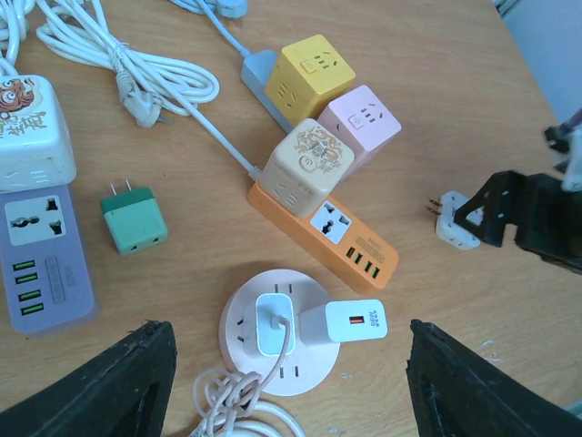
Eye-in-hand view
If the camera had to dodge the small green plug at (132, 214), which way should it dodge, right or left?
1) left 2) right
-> 2
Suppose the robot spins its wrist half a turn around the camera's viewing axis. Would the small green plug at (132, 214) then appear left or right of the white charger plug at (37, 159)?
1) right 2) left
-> 2
